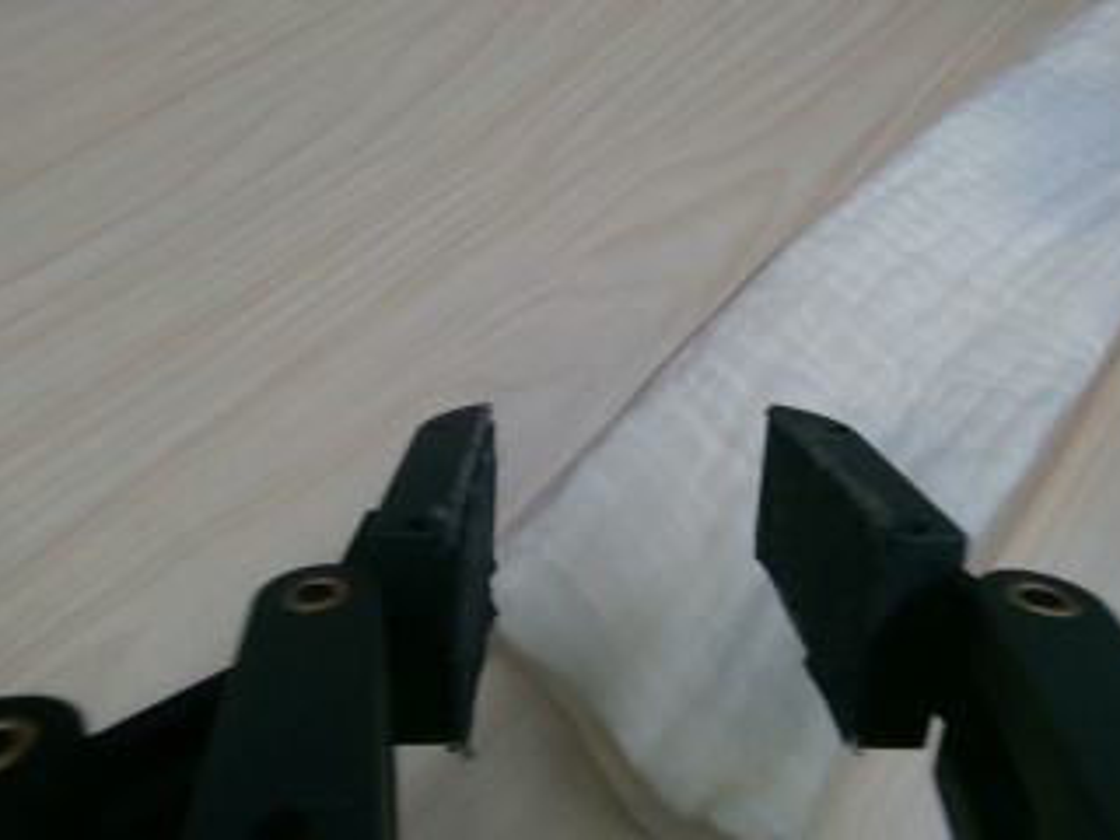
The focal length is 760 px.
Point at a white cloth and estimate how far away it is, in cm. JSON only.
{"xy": [925, 323], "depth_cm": 20.2}
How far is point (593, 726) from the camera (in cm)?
15.1
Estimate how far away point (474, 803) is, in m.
0.143
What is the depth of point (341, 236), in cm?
21.7
